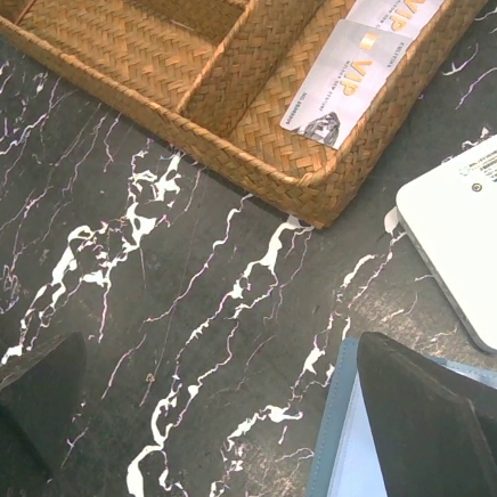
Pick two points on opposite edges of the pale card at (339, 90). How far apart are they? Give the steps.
Real size ~ 8.5 cm
Opposite edges: (311, 138), (376, 30)
Apparent size = sqrt((376 - 311)**2 + (138 - 30)**2) = 126 px
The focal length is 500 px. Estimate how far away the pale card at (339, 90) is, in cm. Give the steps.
Distance = focal length * real size / apparent size = 500 * 8.5 / 126 = 33.7 cm
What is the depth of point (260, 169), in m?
0.269
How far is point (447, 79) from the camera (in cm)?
30.8
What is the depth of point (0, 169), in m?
0.418
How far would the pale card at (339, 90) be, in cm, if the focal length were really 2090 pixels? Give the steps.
Distance = focal length * real size / apparent size = 2090 * 8.5 / 126 = 141.0 cm
